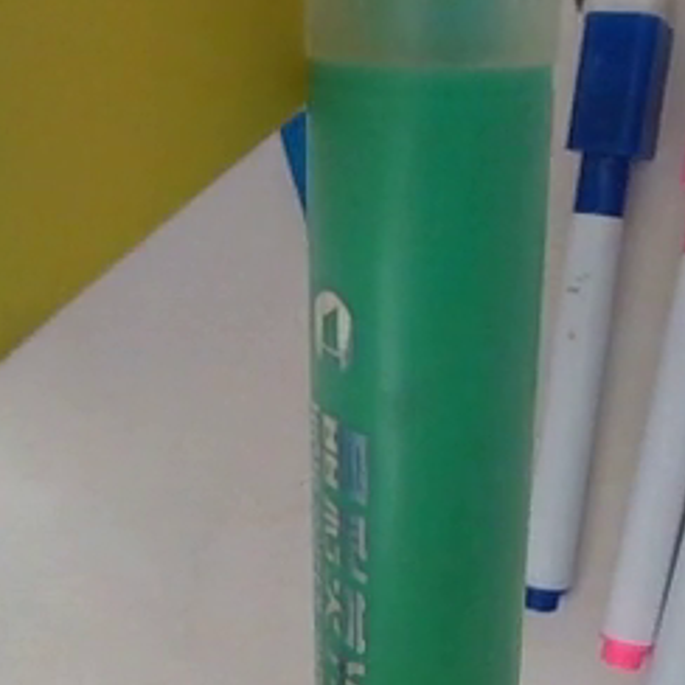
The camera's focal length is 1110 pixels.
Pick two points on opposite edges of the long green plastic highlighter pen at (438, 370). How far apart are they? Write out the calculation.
True size ≈ 1.5 cm
Endpoints: (313, 370), (534, 370)
Apparent size = 534 - 313 = 221 px
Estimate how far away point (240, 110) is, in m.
0.063
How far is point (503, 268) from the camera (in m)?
0.068
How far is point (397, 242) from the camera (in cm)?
6.6
